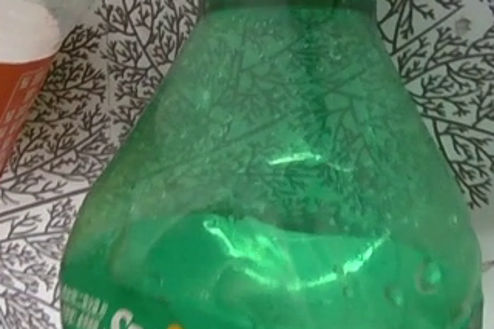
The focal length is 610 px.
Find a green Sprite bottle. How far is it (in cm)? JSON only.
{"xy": [274, 261], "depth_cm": 6.6}
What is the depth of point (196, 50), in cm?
8.5
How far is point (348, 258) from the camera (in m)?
0.067
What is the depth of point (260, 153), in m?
0.073
